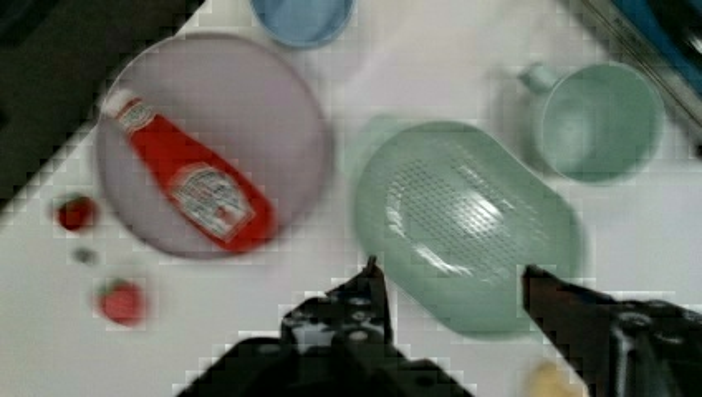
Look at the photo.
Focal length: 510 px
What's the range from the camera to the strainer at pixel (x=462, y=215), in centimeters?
54.3

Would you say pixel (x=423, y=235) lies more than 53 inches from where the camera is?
no

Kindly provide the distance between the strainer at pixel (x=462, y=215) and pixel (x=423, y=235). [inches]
1.9

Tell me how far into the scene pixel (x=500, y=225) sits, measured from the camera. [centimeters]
54.1

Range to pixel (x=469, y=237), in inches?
21.3

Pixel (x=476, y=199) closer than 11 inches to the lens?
no

